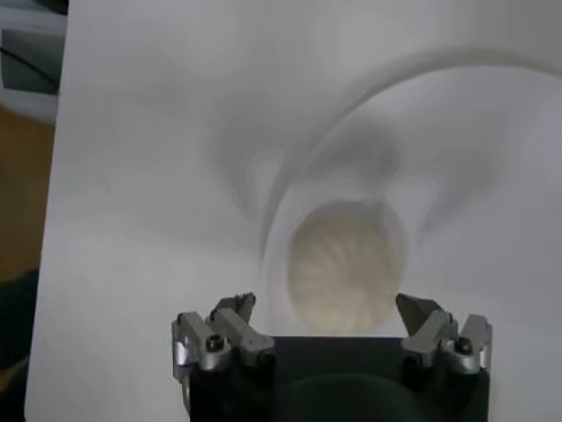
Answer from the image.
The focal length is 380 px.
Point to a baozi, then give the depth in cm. (348, 266), 28cm
